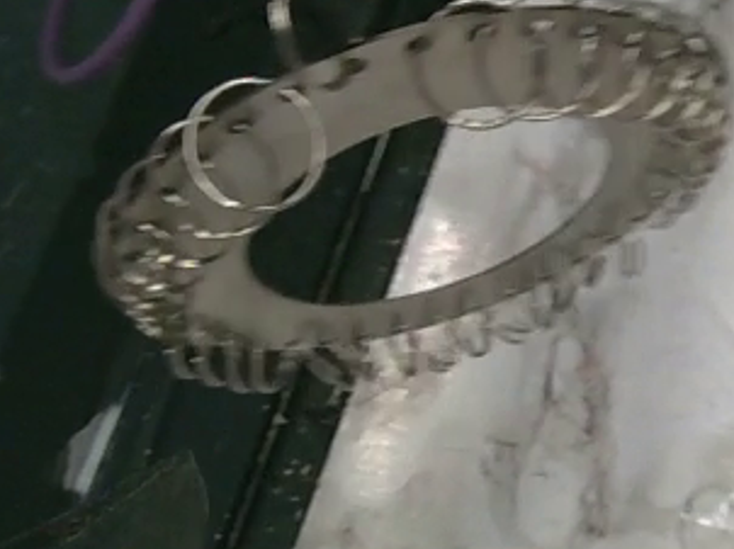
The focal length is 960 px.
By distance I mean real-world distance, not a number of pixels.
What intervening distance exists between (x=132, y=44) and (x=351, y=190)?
0.436 feet

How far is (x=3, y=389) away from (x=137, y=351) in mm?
60

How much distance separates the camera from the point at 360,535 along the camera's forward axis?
0.385 m

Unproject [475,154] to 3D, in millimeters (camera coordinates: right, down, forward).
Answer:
(49, -54, 435)

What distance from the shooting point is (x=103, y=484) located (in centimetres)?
41.2

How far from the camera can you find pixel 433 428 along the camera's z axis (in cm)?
39.5

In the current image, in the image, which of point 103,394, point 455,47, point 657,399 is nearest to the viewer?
point 455,47

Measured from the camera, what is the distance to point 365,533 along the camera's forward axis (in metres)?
0.385

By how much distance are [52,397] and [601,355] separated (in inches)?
9.29

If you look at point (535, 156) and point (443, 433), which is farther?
point (535, 156)

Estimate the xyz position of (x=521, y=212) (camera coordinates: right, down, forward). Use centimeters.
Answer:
(6.8, -2.7, 42.1)

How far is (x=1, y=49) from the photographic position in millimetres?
499

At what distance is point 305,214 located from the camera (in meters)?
0.442

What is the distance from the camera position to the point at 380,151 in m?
0.447

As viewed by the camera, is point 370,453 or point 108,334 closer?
point 370,453

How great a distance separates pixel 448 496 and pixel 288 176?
0.810ft

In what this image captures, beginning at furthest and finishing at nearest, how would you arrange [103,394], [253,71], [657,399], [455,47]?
1. [253,71]
2. [103,394]
3. [657,399]
4. [455,47]

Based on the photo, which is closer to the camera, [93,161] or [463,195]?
[463,195]

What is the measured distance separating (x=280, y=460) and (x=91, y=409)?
0.085 meters

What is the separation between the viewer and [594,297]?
401mm

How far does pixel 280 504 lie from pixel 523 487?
0.101 m

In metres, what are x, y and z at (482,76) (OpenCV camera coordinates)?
(0.019, -0.032, 0.155)

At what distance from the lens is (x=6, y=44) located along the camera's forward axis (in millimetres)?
500
